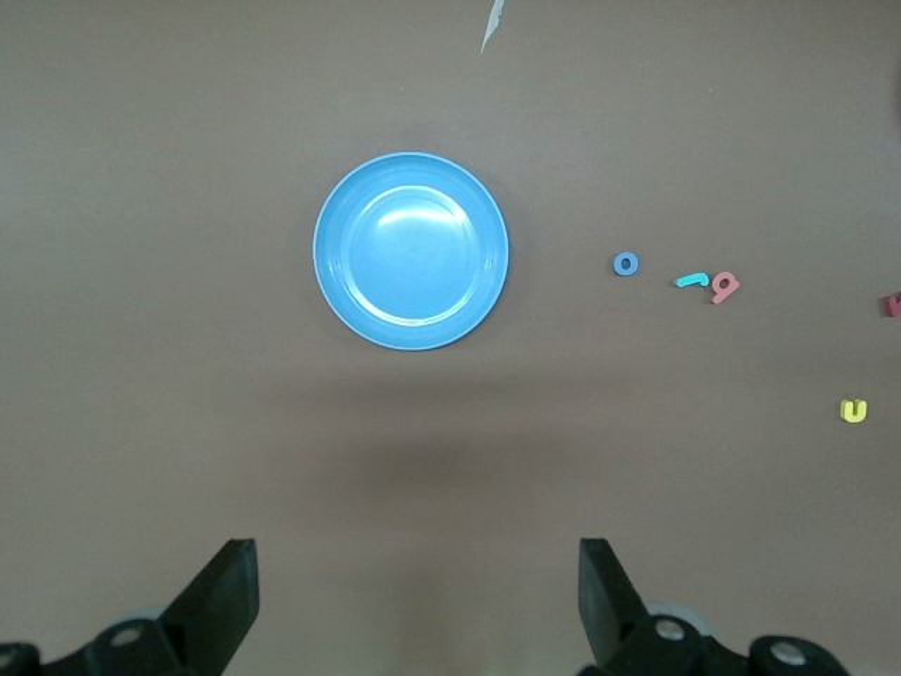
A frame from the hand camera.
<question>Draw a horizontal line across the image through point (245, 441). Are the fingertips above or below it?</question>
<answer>Below</answer>
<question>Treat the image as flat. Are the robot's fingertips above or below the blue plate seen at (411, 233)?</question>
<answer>Below</answer>
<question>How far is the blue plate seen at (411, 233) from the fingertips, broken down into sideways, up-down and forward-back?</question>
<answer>Left 3.5 centimeters, up 14.2 centimeters, forward 41.7 centimeters</answer>
